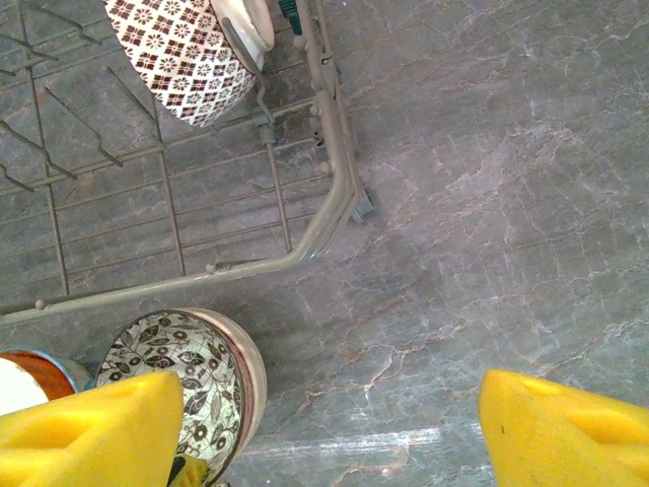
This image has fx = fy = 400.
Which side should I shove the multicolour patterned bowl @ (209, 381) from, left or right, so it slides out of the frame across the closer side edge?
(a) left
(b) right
(b)
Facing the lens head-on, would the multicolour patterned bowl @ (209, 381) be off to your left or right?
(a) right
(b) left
(a)
